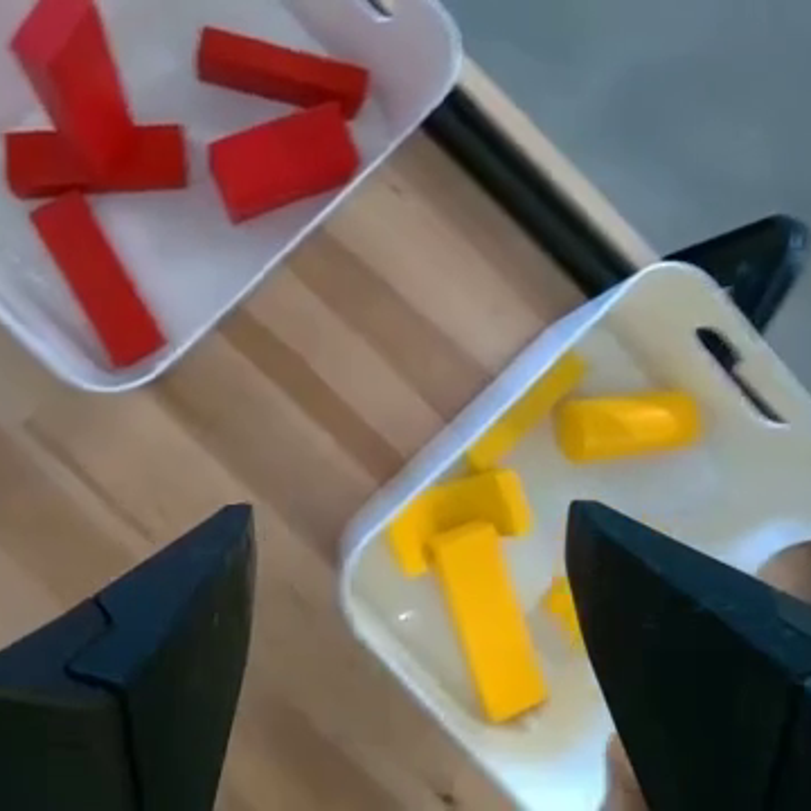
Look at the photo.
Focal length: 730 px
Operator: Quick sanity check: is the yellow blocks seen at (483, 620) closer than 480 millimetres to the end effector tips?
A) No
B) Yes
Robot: B)
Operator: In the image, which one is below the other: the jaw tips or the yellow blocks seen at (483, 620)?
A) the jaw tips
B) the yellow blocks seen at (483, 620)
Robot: B)
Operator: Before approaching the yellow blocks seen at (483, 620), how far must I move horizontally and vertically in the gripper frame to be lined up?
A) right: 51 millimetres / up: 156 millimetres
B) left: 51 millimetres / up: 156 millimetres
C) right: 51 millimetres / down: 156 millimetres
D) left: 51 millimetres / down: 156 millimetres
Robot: C)
